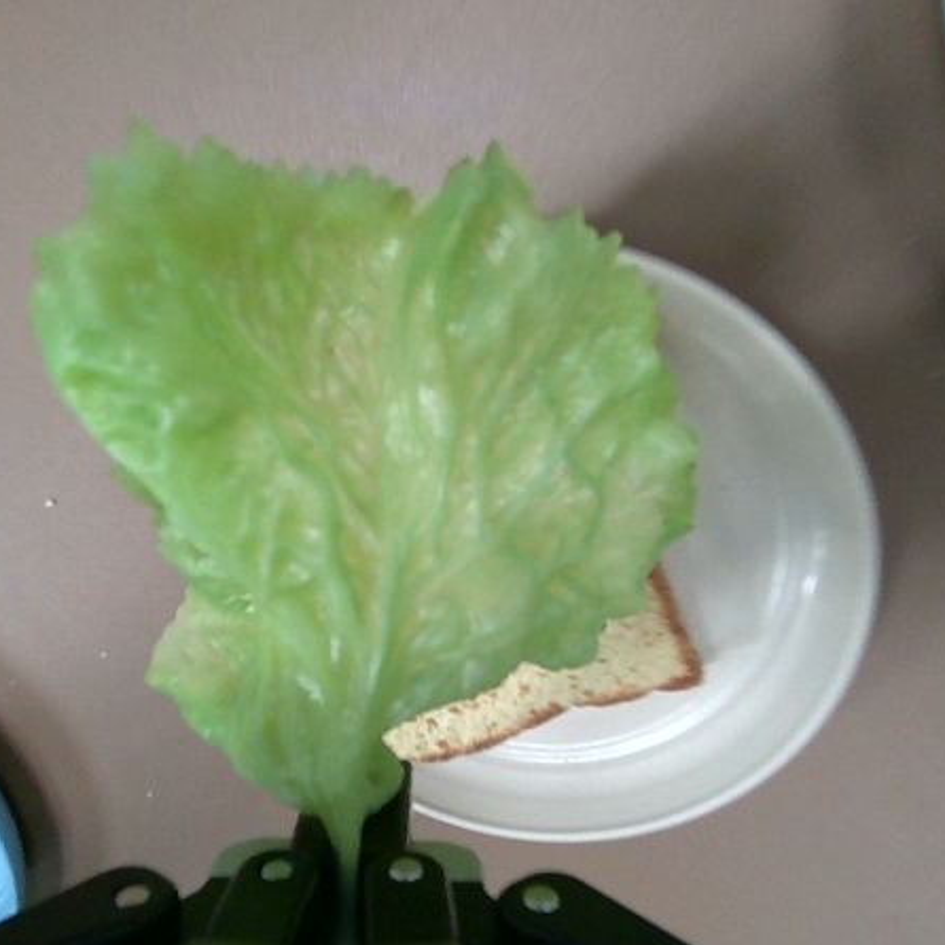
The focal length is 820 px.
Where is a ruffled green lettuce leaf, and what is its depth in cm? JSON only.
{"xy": [371, 488], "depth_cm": 12.1}
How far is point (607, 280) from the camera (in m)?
0.129
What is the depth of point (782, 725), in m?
0.248
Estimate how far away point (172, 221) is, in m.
0.119
